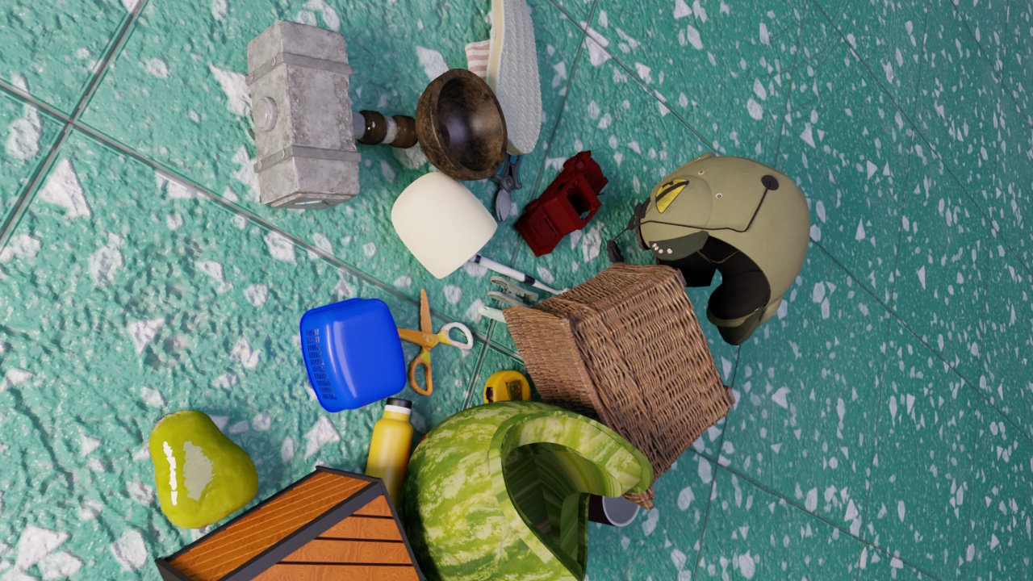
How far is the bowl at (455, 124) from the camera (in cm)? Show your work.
Edge pixels: (459, 68), (459, 180)
Physical span across the view ≈ 12.5 cm
Apparent span = 180 - 68 = 112 px
Focal length ≈ 740 px
Depth = focal length · physical span / apparent span = 740 · 12.5 / 112 = 82.6 cm
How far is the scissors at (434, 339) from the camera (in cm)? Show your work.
Edge pixels: (466, 326), (412, 388)
Physical span across the view ≈ 9.7 cm
Apparent span = √((466 - 412)² + (388 - 326)²) = 82 px
Depth = focal length · physical span / apparent span = 740 · 9.7 / 82 = 87.5 cm
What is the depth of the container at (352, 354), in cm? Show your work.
Edge pixels: (338, 301), (366, 405)
Physical span across the view ≈ 11.4 cm
Apparent span = √((366 - 338)² + (405 - 301)²) = 108 px
Depth = focal length · physical span / apparent span = 740 · 11.4 / 108 = 78.1 cm
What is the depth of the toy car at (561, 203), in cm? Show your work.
Edge pixels: (599, 165), (528, 245)
Physical span across the view ≈ 14.5 cm
Apparent span = √((599 - 528)² + (245 - 165)²) = 107 px
Depth = focal length · physical span / apparent span = 740 · 14.5 / 107 = 100.3 cm
